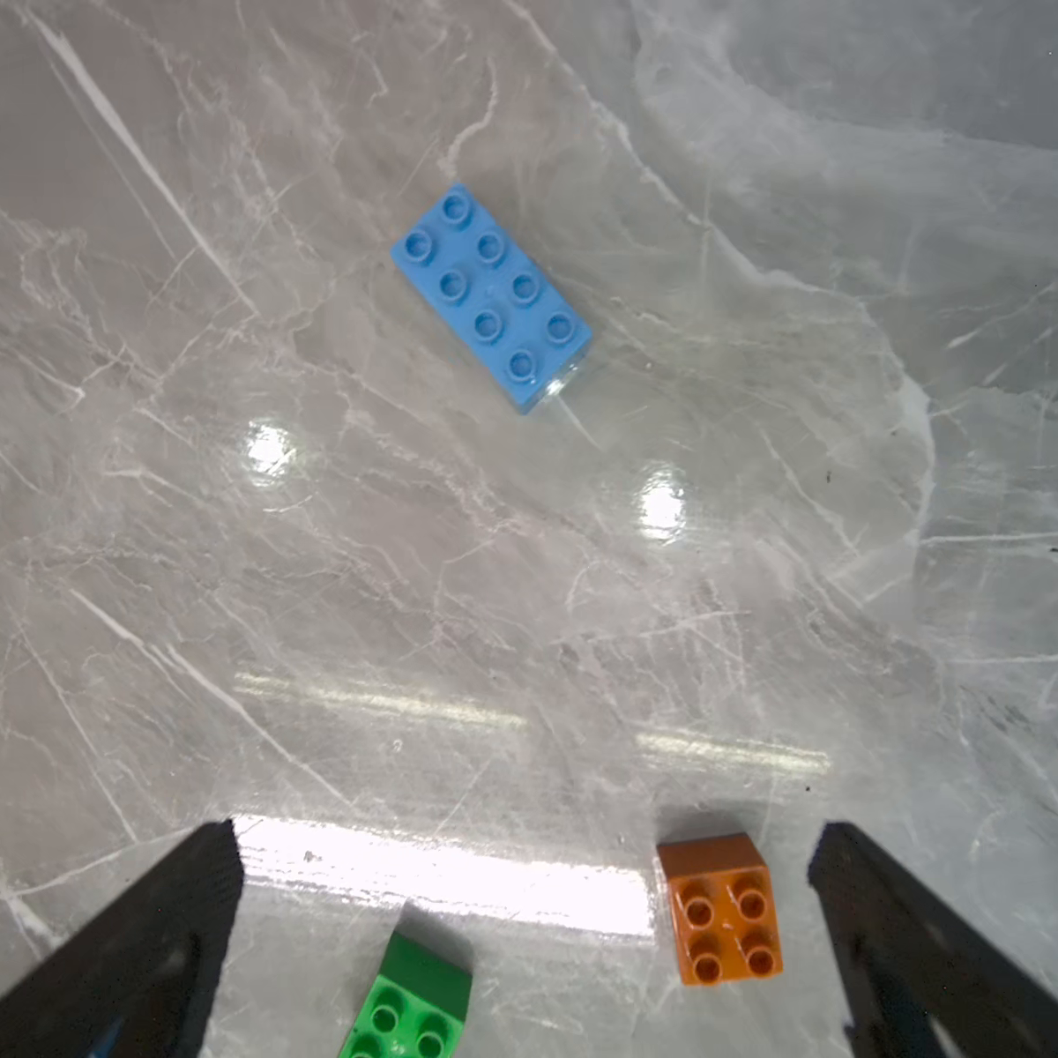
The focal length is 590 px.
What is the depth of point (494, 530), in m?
0.21
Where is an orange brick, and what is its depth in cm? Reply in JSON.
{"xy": [718, 872], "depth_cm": 18.6}
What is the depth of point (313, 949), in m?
0.21
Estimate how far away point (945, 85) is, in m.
0.20
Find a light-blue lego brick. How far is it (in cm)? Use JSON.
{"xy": [483, 284], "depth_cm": 19.0}
